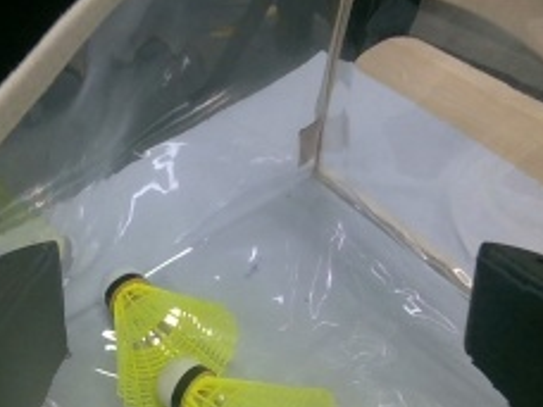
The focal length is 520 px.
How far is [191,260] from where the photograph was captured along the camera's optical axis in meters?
0.31

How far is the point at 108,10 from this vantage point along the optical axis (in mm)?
139

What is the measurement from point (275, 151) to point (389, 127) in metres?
0.09

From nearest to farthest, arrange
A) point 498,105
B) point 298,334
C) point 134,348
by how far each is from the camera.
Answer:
point 134,348
point 298,334
point 498,105

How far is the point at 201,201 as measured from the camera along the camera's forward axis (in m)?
0.34

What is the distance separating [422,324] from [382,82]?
23.2 centimetres

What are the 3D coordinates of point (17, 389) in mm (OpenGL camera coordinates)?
(-39, -29, -74)

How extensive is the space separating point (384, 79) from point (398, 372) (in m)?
0.26

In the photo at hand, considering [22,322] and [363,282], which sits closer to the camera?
[22,322]

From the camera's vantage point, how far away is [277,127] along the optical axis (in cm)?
38.6

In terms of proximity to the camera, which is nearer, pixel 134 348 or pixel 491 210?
pixel 134 348

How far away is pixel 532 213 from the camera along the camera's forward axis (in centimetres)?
34.1

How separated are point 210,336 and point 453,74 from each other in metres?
0.32

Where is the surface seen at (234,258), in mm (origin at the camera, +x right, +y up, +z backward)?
(-23, -34, -316)

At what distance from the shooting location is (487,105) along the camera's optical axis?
42.9 cm

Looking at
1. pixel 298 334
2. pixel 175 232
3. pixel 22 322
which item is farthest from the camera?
pixel 175 232

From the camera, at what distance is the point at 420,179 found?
1.171 ft

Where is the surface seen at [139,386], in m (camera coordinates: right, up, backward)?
(-0.065, -0.090, -0.244)

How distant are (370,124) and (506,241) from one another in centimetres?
12.5

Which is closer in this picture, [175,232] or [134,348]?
[134,348]

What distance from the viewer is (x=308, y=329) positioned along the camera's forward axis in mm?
286

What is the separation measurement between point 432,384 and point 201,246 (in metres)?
0.15

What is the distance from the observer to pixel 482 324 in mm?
96
